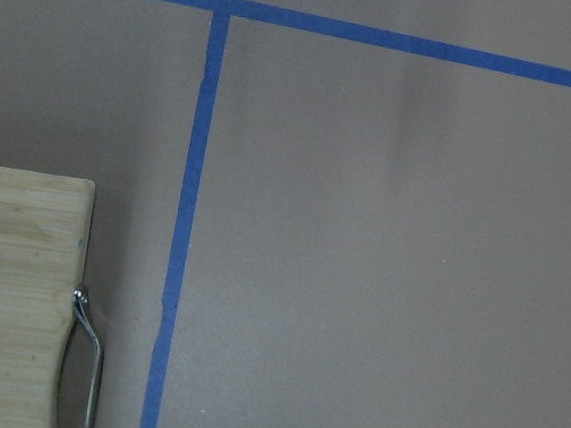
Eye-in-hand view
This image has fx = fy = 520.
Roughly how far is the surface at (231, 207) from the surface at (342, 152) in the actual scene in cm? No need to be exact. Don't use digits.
Eight centimetres
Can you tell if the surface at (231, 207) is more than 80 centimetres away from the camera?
No
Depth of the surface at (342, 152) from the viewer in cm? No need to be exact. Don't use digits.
Thirty-two centimetres
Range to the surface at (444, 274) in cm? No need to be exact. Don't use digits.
Thirty-three centimetres
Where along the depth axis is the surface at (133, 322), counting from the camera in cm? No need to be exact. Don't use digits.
Thirty-two centimetres
